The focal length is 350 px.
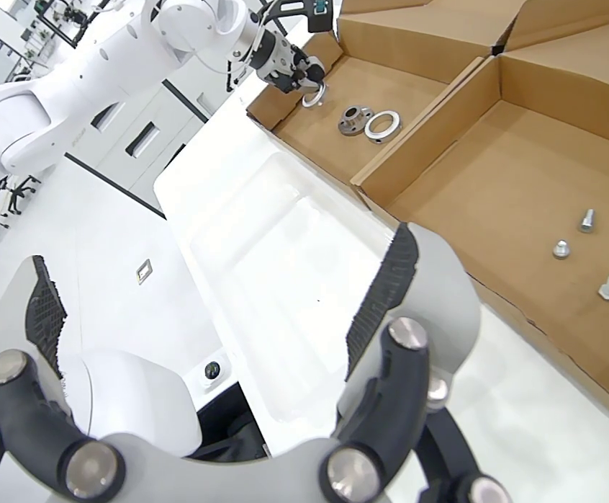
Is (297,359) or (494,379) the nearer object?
(494,379)

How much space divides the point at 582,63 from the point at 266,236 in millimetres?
425

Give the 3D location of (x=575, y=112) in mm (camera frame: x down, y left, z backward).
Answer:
(-142, -278, -395)

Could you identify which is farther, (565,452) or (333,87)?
(333,87)

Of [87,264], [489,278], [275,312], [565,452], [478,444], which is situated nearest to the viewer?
[565,452]

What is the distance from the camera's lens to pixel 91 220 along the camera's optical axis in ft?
8.994

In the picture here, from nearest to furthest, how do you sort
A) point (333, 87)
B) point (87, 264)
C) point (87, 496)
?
point (87, 496) < point (333, 87) < point (87, 264)

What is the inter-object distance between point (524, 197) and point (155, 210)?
1.096 metres

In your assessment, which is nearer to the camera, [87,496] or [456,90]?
[87,496]

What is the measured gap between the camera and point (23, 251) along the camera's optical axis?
3.333 metres

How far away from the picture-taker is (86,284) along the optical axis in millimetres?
2355

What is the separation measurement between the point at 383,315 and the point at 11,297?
102 millimetres

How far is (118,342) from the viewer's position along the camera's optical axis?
1837mm

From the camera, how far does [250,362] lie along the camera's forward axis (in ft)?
1.577

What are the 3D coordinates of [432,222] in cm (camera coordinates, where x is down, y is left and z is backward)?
(-3.4, -14.4, -44.1)

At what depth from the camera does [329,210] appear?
52.3 cm

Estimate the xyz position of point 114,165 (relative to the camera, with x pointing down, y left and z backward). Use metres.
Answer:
(-0.269, 0.606, -0.983)

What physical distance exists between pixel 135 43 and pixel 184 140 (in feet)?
2.313

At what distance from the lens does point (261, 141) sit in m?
0.672

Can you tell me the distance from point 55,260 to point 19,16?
408.6 cm

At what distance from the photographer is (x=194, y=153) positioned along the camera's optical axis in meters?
0.807

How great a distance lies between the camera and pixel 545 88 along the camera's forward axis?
0.403 m

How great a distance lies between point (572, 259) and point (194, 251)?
0.553 m
